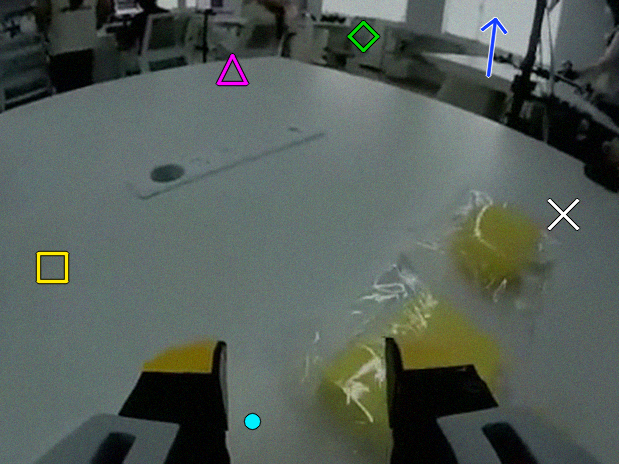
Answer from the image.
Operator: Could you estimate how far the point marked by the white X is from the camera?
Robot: Roughly 36.7 cm.
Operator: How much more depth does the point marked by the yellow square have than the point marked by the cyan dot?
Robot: Roughly 5.6 cm.
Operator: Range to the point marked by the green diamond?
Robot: Roughly 410.5 cm.
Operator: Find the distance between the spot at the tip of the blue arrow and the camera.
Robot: Roughly 328.3 cm.
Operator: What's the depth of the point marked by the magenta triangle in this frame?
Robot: Roughly 83.9 cm.
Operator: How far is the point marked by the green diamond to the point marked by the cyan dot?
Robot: Roughly 495.6 cm.
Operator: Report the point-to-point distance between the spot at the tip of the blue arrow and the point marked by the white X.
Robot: Roughly 460.9 cm.
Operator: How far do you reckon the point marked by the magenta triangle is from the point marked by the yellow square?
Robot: Roughly 79.5 cm.
